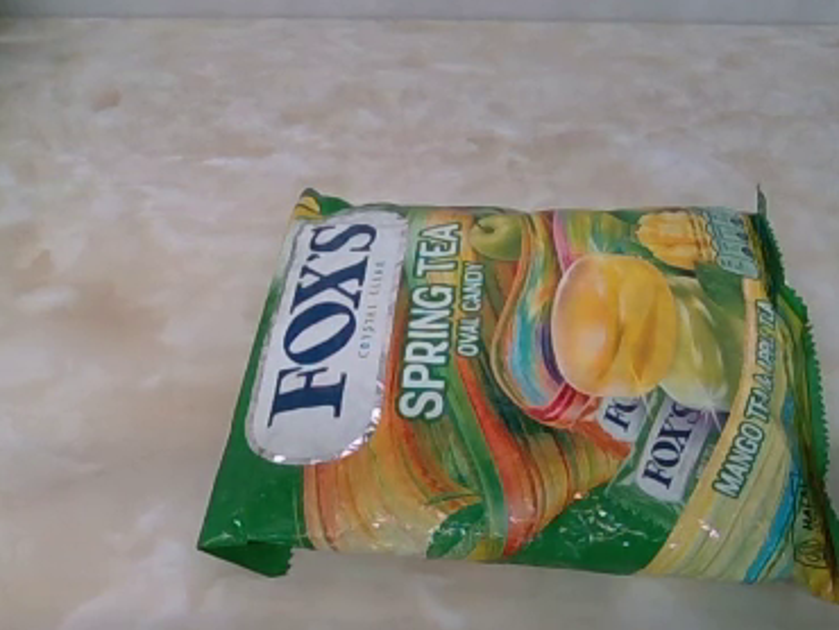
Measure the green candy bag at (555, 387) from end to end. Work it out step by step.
Actual span ≈ 14.3 cm
Edge pixels: (245, 372), (822, 400)
Span in the image = √((822 − 245)² + (400 − 372)²) = 578 px
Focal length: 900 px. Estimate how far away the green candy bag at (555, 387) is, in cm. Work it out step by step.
Distance = focal length × actual span ÷ span in the image = 900 × 14.3 ÷ 578 = 22.3 cm
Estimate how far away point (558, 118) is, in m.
0.35
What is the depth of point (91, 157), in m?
0.34
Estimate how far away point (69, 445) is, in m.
0.24
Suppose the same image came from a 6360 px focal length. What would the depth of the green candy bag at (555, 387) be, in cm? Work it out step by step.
Distance = focal length × actual span ÷ span in the image = 6360 × 14.3 ÷ 578 = 157.3 cm
